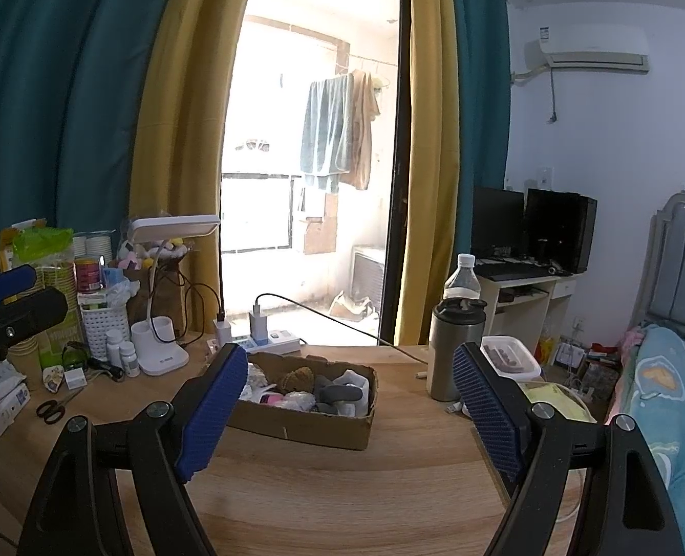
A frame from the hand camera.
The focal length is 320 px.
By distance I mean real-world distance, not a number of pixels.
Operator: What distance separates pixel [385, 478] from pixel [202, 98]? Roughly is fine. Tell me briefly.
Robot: ~0.82 m
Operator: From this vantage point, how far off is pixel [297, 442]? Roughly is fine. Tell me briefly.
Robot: Approximately 0.40 m.
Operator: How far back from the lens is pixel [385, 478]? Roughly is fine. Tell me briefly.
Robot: Somewhere near 0.34 m.
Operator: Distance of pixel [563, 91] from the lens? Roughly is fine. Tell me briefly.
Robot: About 1.47 m.
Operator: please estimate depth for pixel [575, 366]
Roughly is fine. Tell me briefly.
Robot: Looks like 1.63 m.
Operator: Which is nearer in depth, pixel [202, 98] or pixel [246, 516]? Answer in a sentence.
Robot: It looks like pixel [246, 516] is nearer.
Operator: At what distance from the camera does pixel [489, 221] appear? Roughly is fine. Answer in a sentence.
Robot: That's 1.55 m.
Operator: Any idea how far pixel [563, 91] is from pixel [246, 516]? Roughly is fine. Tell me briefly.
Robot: Approximately 2.52 m.
